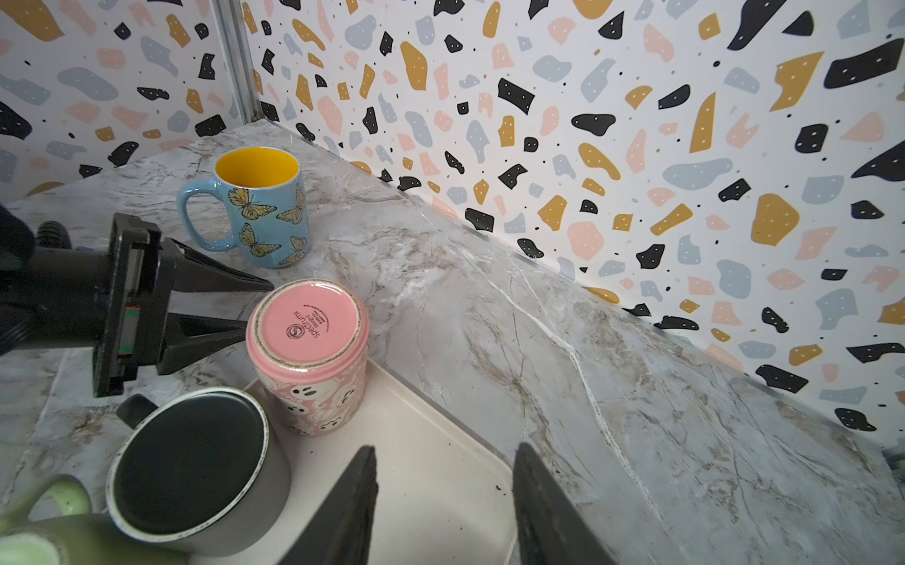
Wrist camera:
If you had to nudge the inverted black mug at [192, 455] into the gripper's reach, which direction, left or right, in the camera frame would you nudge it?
right
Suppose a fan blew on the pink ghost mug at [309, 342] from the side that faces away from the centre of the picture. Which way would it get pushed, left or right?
right
